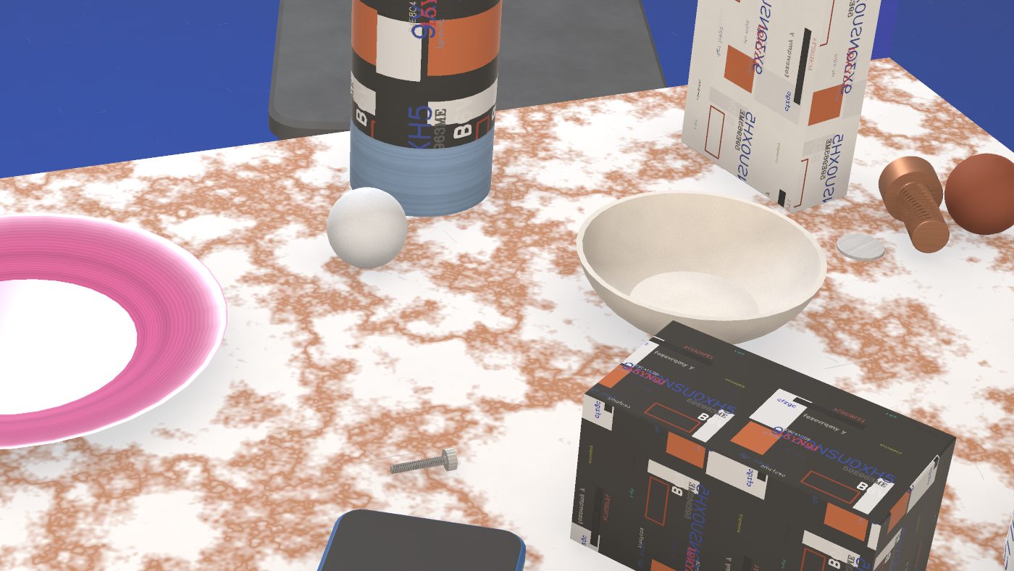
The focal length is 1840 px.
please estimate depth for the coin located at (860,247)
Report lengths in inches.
37.5 inches
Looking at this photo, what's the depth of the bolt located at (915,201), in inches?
37.5 inches
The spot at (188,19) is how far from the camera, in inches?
126.9 inches
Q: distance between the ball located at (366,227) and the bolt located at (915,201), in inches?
11.3 inches
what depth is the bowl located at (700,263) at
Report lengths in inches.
36.3 inches
